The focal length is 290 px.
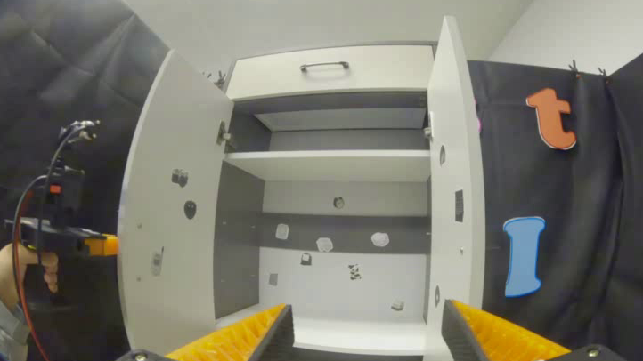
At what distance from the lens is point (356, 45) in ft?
2.031

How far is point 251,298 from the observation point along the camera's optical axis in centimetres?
76.4

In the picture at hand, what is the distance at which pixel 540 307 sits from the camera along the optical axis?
24.64 inches

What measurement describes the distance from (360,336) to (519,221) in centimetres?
61.3

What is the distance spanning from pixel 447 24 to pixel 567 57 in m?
1.398

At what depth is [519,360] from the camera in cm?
6.8

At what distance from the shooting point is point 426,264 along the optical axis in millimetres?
726

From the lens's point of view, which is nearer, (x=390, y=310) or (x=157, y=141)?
(x=157, y=141)

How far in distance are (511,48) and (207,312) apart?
100.72 inches

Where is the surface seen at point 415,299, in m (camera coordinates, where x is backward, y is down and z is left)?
(-0.709, 0.383, -0.256)

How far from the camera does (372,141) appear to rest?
81.9 centimetres

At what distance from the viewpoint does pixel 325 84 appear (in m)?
0.609

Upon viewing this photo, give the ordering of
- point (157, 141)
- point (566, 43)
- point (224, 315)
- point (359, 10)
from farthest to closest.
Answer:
point (359, 10)
point (566, 43)
point (224, 315)
point (157, 141)

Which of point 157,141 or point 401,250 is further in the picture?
point 401,250

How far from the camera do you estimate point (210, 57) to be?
2362mm

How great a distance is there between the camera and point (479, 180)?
247 millimetres

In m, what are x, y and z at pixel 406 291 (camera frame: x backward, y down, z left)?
(-0.723, 0.356, -0.231)

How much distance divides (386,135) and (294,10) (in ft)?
5.689

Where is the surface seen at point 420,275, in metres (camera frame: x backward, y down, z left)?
(-0.722, 0.303, -0.271)

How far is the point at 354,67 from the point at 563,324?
3.619 ft

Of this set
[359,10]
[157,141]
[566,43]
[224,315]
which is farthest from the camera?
[359,10]

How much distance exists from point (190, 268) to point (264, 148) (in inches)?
18.79

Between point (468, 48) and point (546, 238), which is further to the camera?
point (468, 48)
